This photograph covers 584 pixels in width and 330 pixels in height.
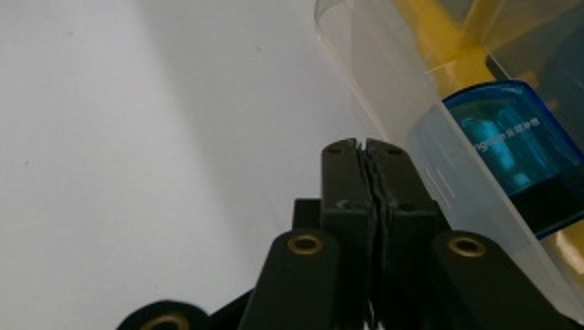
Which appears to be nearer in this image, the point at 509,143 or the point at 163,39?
the point at 509,143

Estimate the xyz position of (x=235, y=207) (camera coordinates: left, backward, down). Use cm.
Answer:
(2.6, -20.2, 1.9)

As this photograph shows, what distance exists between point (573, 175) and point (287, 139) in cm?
11.9

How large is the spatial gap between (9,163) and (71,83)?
0.161ft

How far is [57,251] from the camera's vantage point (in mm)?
205

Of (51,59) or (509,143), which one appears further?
(51,59)

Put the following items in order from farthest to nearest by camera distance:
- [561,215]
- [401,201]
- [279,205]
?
[279,205]
[561,215]
[401,201]

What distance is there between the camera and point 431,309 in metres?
0.072

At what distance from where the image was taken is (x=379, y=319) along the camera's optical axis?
0.079 m

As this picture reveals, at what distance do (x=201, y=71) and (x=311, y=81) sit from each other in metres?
0.057

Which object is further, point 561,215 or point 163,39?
point 163,39

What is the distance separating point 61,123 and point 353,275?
0.652ft

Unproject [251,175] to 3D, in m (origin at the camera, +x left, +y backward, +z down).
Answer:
(0.019, -0.205, 0.004)

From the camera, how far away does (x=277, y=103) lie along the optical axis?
0.705 feet

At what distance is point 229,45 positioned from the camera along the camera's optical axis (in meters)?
0.228

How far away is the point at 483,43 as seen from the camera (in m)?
0.188

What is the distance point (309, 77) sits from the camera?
0.713 feet

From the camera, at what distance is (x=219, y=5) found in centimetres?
23.7

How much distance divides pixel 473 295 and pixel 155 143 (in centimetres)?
18.4

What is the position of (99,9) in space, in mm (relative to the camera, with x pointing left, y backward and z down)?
(108, -245, -88)

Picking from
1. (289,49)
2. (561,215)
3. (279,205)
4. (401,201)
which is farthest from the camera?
(289,49)

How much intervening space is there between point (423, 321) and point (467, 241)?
0.054 feet

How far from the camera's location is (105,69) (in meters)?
0.232
